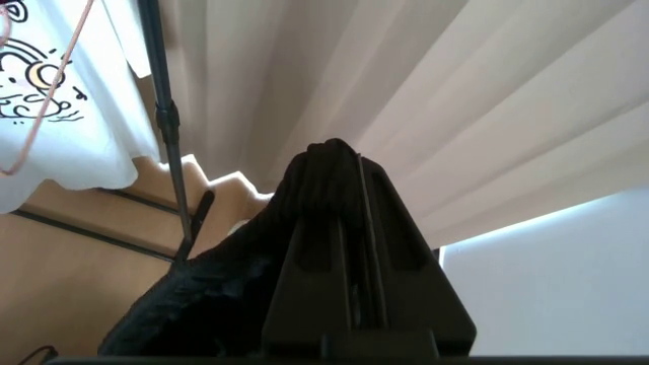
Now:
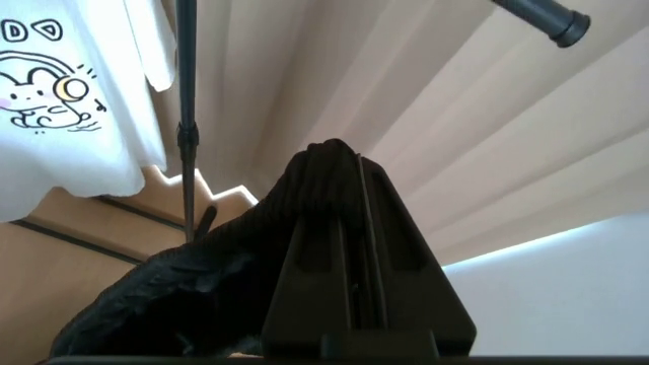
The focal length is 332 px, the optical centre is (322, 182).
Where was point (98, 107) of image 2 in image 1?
[78, 96]
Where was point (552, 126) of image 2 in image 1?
[552, 100]
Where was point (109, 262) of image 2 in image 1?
[107, 248]
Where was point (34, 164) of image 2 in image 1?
[20, 155]
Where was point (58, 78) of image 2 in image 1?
[29, 64]
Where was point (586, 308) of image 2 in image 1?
[586, 286]
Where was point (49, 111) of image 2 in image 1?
[25, 99]
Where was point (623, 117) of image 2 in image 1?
[627, 88]
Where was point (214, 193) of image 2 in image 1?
[210, 178]
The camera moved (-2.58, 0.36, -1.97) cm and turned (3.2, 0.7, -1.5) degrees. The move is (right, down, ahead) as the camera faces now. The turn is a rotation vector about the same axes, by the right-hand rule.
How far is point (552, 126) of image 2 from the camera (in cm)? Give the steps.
In image 1: (552, 100)
Lens distortion: small
With the camera's turn undone = (552, 100) rotated by (-3.2, -0.7, 1.5) degrees = (545, 126)
Disparity in x = 545 - 552 = -7 px, too small to triangulate
Estimated depth ≈ 61.9 cm
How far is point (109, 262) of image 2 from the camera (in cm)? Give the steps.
In image 1: (107, 248)
Lens distortion: small
With the camera's turn undone = (107, 248) rotated by (-3.2, -0.7, 1.5) degrees = (97, 262)
Disparity in x = 97 - 109 = -12 px
Pixels from centre = 97 - 322 = -225 px
Depth = (focal length × move right - pixels from centre × move ahead) / disparity = (332 × (-2.58) - (-225) × (-1.97)) / (-12) = (-856.56 - 443.25) / (-12) = -1299.81 / (-12) = 108.3 cm
